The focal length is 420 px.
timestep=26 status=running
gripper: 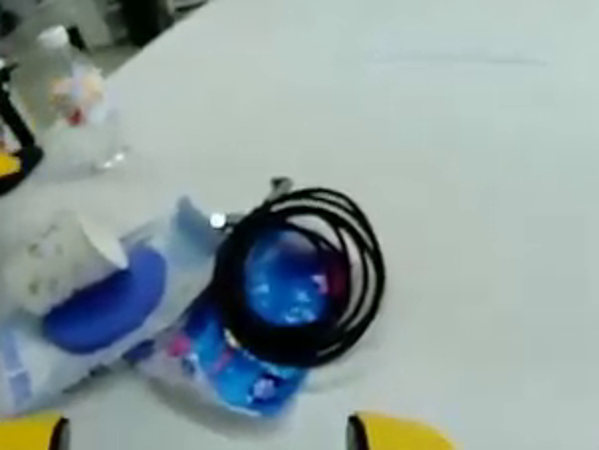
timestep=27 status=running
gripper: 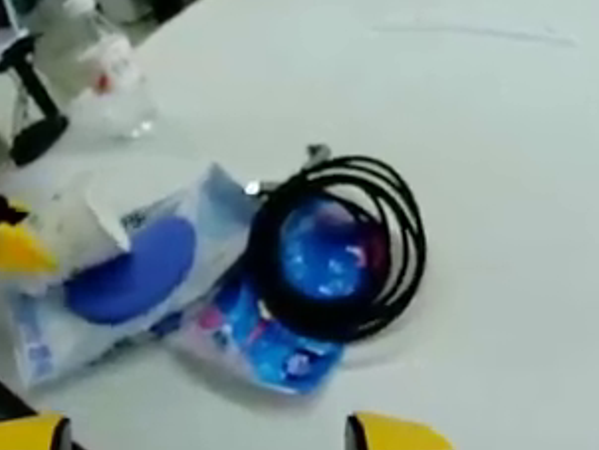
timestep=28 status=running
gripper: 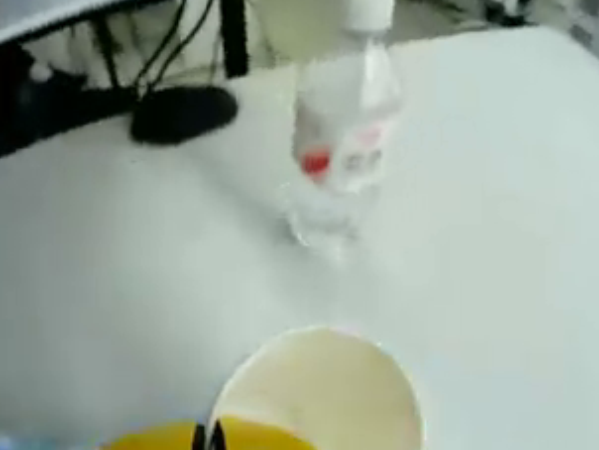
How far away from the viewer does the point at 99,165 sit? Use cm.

~32.7 centimeters

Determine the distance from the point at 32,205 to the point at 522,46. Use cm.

~78.5 centimeters

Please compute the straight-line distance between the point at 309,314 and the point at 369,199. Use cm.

~7.8 centimeters

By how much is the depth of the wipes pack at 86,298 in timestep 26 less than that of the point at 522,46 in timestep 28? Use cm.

35.1 centimeters

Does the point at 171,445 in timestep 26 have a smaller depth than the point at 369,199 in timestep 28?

yep

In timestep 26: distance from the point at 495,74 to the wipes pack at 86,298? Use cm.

~49.7 centimeters

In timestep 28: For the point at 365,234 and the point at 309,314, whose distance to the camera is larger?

the point at 365,234

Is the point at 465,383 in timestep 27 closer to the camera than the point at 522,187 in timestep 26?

yep

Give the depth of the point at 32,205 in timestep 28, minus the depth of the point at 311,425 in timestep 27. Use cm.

9.0 centimeters

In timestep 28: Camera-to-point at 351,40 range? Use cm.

~18.7 centimeters

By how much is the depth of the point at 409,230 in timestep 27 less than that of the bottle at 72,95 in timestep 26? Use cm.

12.9 centimeters

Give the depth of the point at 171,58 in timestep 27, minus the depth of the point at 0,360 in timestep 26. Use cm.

36.4 centimeters

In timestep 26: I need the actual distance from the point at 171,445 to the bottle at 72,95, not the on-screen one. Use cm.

~35.4 centimeters

